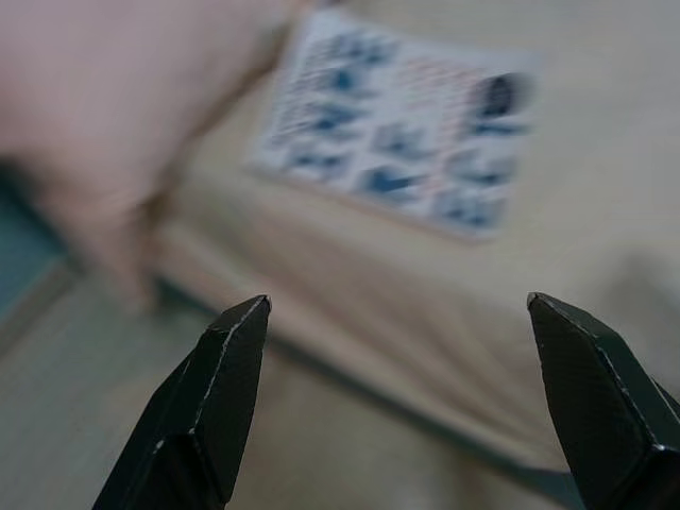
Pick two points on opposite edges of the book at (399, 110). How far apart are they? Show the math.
True span: about 14.7 cm
Opposite edges: (370, 200), (422, 41)
Span in pixels = sqrt((422 - 370)^2 + (200 - 41)^2) = 167 px
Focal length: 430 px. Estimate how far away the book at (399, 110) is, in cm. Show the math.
Distance from the camera = focal length * true span / span in pixels = 430 * 14.7 / 167 = 37.9 cm
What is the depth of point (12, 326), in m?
0.798
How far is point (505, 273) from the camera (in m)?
0.323
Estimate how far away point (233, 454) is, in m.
0.083
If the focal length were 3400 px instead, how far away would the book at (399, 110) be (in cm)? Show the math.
Distance from the camera = focal length * true span / span in pixels = 3400 * 14.7 / 167 = 299.3 cm
